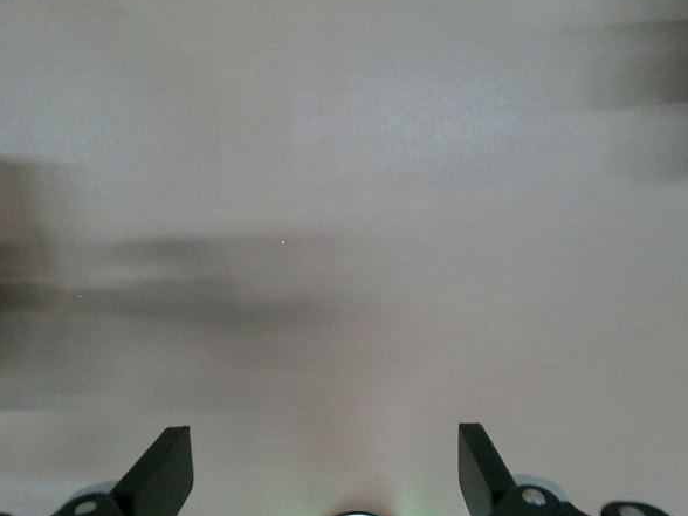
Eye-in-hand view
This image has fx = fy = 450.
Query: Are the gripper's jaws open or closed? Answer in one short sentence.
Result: The gripper's jaws are open.
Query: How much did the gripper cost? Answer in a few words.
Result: Can't tell from the photo.
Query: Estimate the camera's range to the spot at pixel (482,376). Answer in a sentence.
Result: Relative to the camera, the spot at pixel (482,376) sits at a depth of 67.0 cm.
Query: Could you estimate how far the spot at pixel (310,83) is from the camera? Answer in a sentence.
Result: The spot at pixel (310,83) has a depth from the camera of 60.1 cm.
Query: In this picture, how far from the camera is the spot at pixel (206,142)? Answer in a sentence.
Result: From the viewpoint of this photo, the spot at pixel (206,142) is 62.4 cm away.
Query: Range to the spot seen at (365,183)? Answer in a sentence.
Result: The range from the camera to the spot seen at (365,183) is 62.3 cm.
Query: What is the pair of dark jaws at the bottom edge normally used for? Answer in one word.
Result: Gripping
